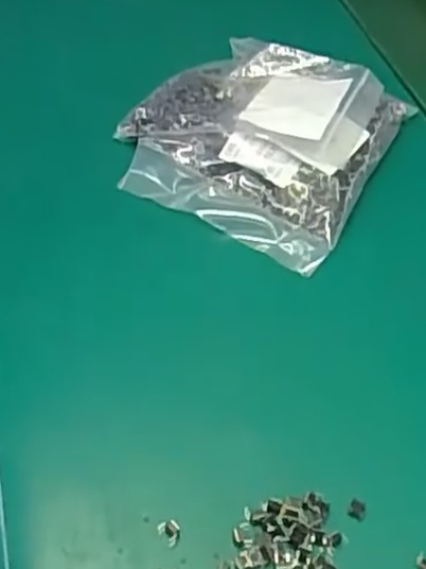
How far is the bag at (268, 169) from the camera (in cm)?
46.1
